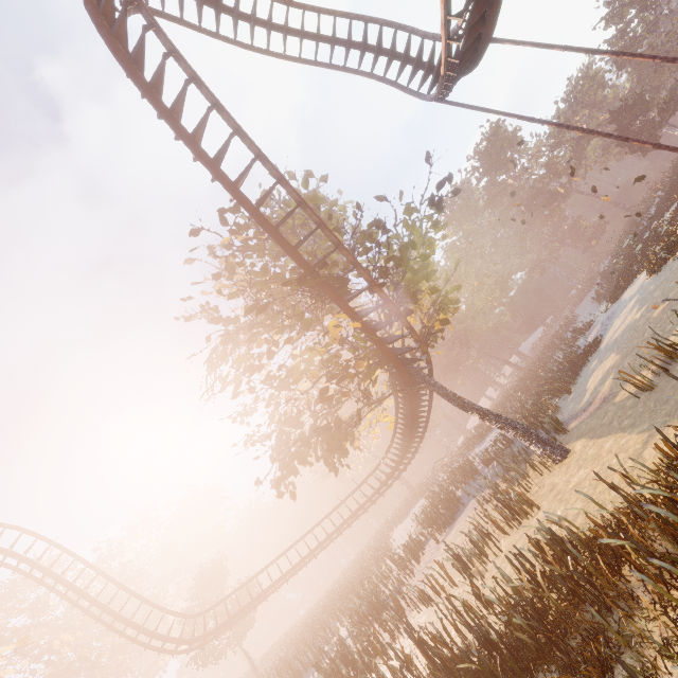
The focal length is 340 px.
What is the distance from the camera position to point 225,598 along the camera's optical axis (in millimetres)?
25500

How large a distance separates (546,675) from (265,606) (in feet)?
219

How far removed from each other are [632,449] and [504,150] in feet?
195

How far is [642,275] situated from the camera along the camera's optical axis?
912 inches

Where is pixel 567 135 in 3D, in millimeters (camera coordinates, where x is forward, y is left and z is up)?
(54875, -36955, 33011)

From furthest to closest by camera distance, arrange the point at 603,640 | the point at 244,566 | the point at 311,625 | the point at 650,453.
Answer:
1. the point at 244,566
2. the point at 311,625
3. the point at 650,453
4. the point at 603,640

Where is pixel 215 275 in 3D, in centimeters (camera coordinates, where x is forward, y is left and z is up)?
(1623, 591, 302)

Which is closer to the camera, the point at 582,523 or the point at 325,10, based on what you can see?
the point at 582,523

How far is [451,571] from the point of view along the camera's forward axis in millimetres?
13922

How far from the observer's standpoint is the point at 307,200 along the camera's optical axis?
55.2 feet

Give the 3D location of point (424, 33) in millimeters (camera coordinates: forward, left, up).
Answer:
(15094, -3797, 13608)

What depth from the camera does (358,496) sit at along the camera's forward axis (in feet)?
232

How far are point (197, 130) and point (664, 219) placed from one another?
35.6 meters

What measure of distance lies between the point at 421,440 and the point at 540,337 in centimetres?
6566

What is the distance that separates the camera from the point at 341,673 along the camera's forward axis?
504 inches

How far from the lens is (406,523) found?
36.1 meters

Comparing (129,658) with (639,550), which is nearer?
(639,550)

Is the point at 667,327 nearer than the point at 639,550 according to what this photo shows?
No

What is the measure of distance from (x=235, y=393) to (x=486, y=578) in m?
11.1

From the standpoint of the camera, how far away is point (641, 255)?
26.6m

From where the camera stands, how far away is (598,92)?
55531 mm

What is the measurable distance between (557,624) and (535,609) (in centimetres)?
43

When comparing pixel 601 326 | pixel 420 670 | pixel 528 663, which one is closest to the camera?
pixel 528 663
